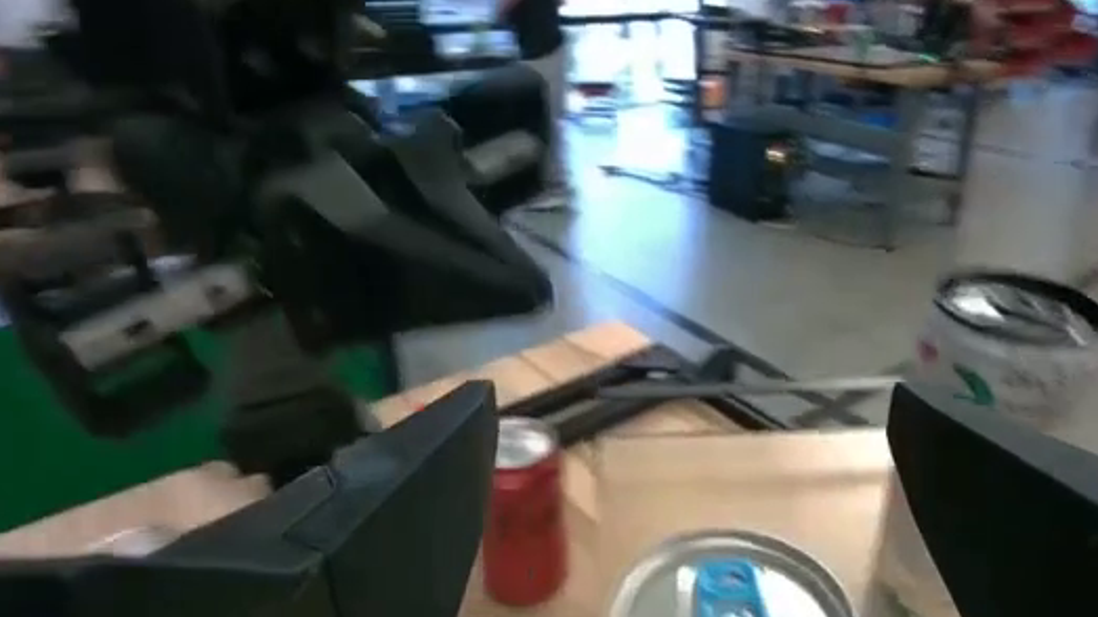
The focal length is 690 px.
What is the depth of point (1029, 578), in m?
0.075
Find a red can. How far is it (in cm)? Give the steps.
Pixel: (528, 529)
Edges: (523, 418), (523, 605)
Span in pixels = 605 − 418 = 187 px
Actual span ≈ 13.0 cm
Distance = focal length × actual span / span in pixels = 690 × 13.0 / 187 = 48.0 cm
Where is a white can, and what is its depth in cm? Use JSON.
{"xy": [1012, 338], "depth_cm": 20.7}
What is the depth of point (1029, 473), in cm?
7.5
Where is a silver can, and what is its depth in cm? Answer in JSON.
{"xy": [731, 611], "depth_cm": 14.8}
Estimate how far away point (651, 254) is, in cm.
317.9
